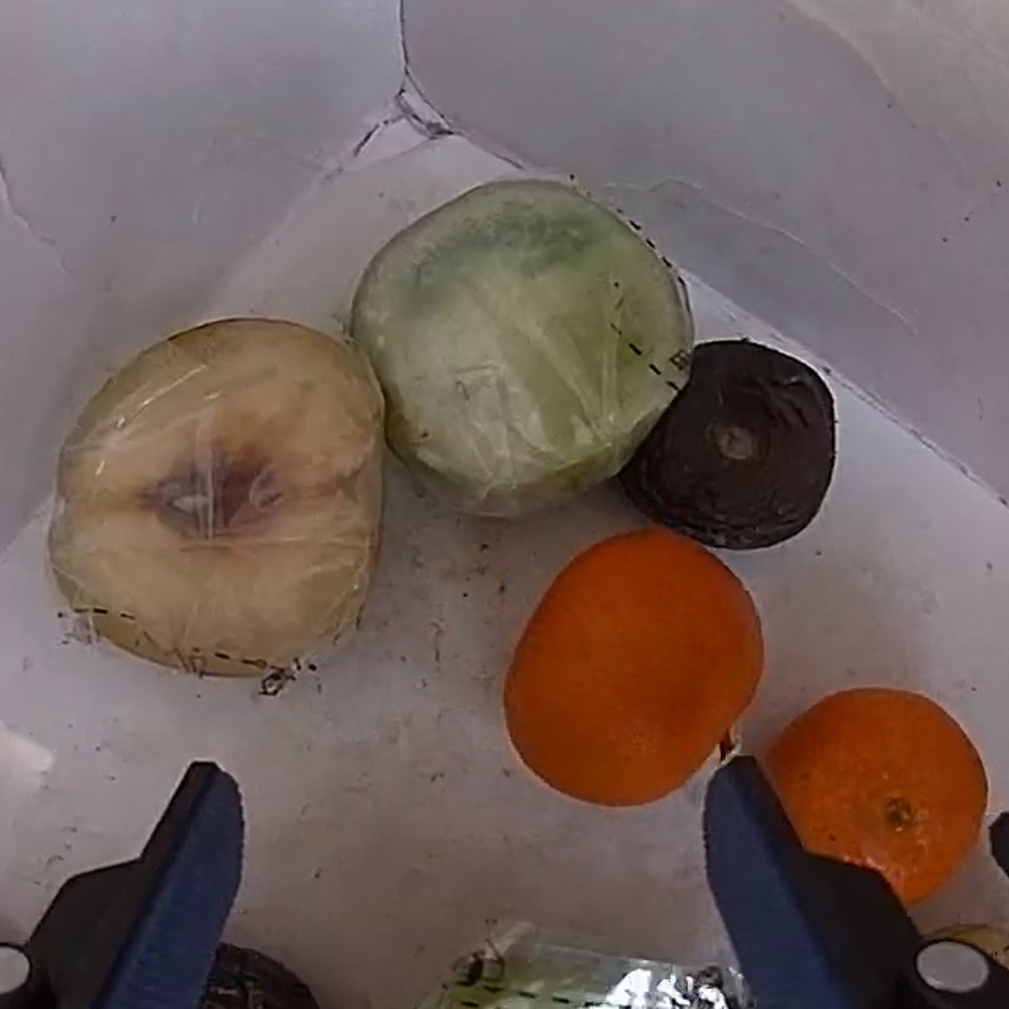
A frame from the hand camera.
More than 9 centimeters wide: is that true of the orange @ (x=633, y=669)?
no
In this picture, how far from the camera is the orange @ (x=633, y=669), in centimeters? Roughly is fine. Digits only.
15
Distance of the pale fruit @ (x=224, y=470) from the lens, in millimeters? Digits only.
154
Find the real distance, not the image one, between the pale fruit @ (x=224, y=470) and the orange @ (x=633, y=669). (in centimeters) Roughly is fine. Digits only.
7
